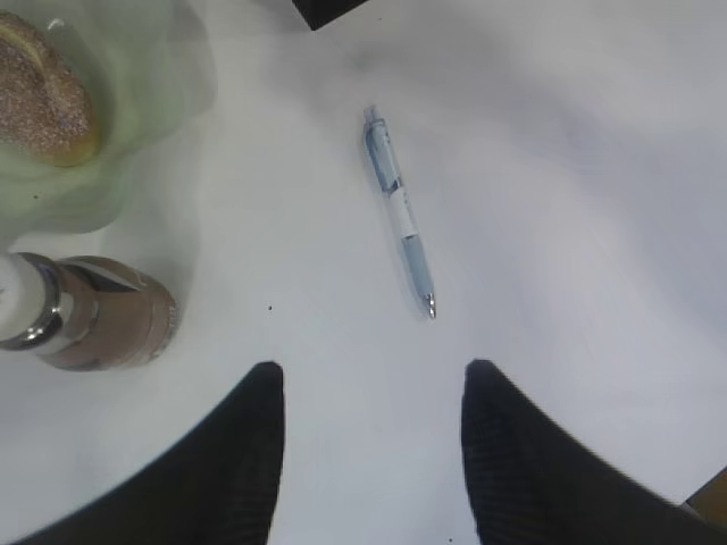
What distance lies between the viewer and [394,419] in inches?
13.79

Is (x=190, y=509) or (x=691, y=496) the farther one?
(x=691, y=496)

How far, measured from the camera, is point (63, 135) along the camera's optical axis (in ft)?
1.078

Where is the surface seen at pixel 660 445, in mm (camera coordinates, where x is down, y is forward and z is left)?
(122, 361, -189)

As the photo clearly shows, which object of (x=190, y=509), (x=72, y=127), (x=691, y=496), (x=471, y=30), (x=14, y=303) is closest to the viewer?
(x=190, y=509)

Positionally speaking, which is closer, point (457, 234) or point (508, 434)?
point (508, 434)

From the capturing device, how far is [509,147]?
1.279ft

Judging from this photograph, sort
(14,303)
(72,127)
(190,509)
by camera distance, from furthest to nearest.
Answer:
(72,127) → (14,303) → (190,509)

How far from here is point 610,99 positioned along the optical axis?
0.402 m

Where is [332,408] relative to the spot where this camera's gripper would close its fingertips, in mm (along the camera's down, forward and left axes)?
(64, 228, 22)

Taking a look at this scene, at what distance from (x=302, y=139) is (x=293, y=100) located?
0.094 feet

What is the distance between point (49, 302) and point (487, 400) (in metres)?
0.179

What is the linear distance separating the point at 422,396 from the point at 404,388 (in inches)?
0.47

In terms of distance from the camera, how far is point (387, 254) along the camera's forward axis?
369 millimetres

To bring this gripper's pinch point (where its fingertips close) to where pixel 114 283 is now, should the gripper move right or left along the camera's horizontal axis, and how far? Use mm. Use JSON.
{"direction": "left", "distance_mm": 119}

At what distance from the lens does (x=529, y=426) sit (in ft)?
0.295

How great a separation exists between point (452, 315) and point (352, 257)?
0.076m

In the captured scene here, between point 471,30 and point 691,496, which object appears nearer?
point 691,496

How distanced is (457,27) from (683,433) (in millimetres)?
313

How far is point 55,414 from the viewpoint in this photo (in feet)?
1.101

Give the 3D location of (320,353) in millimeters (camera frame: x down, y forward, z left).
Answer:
(63, 354, 28)

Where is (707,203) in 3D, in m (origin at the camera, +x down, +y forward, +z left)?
(-0.035, 0.393, -0.238)

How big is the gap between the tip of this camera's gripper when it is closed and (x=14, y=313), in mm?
142

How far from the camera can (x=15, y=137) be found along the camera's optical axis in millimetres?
322

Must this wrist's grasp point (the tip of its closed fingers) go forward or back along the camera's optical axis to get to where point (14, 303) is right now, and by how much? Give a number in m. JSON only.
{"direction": "forward", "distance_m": 0.071}

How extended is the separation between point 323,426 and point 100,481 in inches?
5.24

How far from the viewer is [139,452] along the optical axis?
33.6cm
